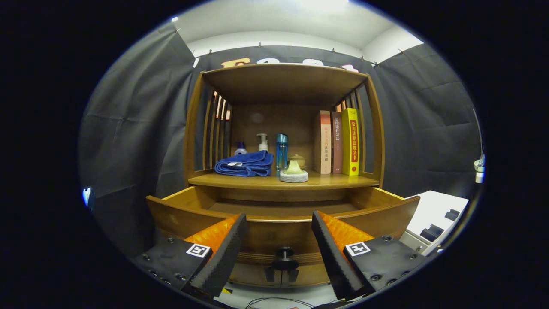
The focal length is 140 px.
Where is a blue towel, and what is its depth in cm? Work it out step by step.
Position in the image: (256, 161)
Edge pixels: (215, 164), (272, 163)
Apparent size = √((272 - 215)² + (164 - 163)²) = 57 px
Actual size ≈ 19.6 cm
Distance = focal length × actual size / apparent size = 140 × 19.6 / 57 = 48.1 cm
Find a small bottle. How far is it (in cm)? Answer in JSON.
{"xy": [281, 136], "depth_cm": 60.9}
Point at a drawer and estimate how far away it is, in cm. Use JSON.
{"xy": [271, 232], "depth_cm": 17.7}
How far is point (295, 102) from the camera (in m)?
0.646
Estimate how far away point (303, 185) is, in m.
0.329
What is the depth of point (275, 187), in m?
0.327
